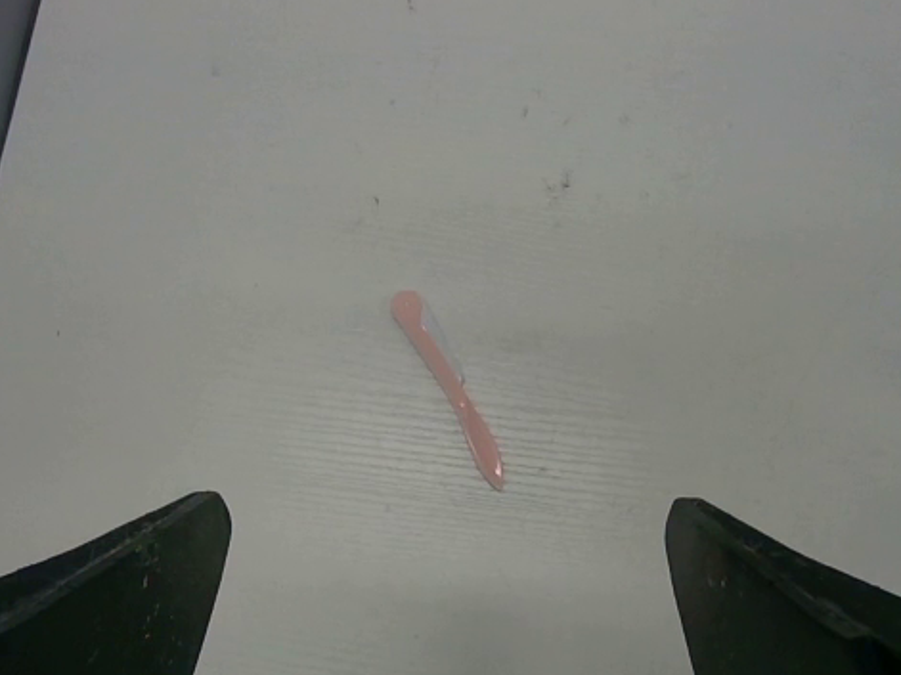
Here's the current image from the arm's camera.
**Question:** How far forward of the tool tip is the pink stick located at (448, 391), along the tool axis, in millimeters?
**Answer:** 158 mm

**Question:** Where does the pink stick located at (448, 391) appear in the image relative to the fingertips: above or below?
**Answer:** above

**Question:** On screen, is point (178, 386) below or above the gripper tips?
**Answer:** above

